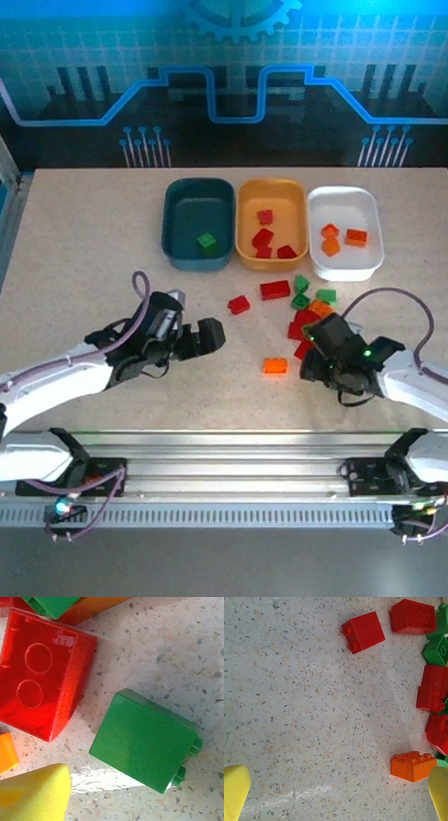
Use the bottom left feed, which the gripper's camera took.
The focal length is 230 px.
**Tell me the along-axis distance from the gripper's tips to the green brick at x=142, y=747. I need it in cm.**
Around 0.9 cm to go.

